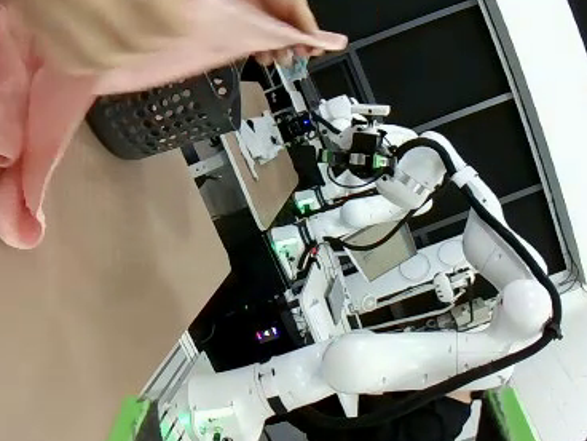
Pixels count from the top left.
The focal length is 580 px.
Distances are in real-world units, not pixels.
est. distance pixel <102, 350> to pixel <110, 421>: 0.09 m
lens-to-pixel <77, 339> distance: 0.63 m
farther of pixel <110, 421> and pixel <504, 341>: pixel <504, 341>
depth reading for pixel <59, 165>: 0.73 m
